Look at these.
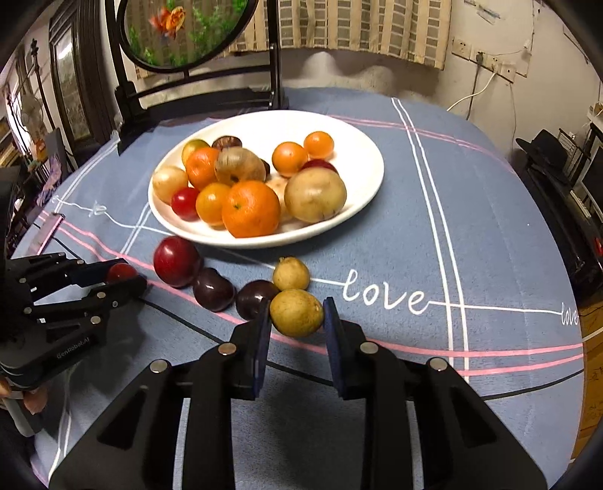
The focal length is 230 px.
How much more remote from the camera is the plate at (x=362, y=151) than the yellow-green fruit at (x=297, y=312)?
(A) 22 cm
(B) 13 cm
(B) 13 cm

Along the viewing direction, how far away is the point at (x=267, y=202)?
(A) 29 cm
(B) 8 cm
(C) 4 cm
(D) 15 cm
(D) 15 cm

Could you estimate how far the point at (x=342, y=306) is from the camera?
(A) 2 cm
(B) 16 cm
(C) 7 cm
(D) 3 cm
(B) 16 cm

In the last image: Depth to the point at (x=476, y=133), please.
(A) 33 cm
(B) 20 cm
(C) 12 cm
(A) 33 cm

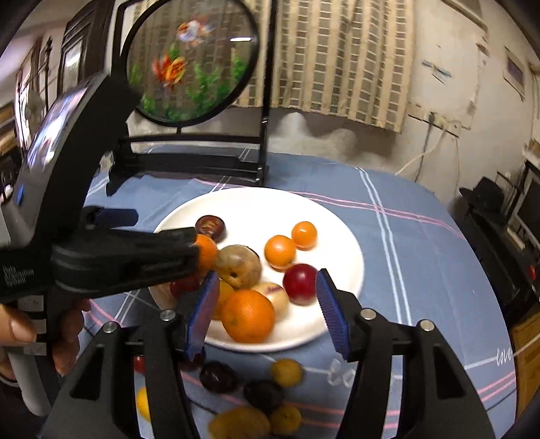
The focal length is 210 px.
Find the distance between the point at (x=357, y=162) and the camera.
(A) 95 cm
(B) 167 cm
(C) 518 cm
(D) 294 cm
(A) 95 cm

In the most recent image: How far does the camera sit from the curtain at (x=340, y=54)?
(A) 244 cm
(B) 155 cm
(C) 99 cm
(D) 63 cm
(D) 63 cm

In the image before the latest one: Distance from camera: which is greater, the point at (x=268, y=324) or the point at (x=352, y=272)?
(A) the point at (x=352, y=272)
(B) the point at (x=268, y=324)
(A) the point at (x=352, y=272)

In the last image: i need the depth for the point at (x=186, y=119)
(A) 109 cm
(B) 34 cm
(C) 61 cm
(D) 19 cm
(B) 34 cm

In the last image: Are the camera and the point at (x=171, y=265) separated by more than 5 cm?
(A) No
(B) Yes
(B) Yes

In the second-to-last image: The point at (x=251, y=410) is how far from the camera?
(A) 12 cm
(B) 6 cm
(A) 12 cm

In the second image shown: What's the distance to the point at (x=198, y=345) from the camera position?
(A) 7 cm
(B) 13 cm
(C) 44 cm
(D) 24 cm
(A) 7 cm

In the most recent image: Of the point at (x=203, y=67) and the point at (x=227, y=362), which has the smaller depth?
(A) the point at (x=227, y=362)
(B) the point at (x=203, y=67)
(A) the point at (x=227, y=362)

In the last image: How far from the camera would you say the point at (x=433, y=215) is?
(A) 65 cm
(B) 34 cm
(B) 34 cm

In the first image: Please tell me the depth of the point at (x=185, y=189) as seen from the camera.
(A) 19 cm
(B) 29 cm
(A) 19 cm

